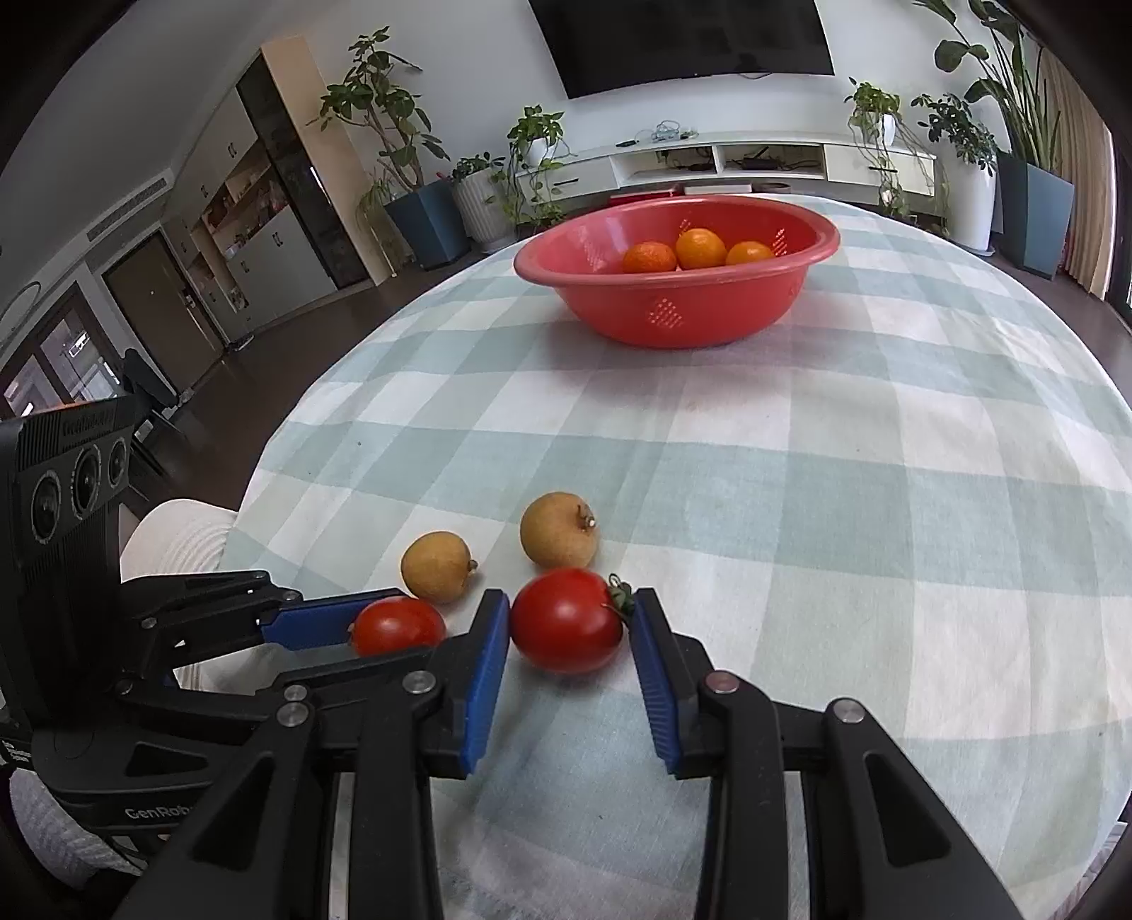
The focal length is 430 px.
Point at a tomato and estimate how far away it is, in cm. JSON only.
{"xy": [564, 618], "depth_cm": 11.0}
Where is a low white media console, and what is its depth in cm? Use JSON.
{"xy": [811, 164], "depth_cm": 135.3}
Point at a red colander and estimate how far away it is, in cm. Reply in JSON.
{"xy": [697, 308], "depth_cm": 18.2}
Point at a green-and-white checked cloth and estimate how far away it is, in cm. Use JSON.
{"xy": [878, 499], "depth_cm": 13.3}
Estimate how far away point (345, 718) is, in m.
0.070
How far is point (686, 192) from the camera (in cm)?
170.0
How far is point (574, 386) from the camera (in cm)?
23.3
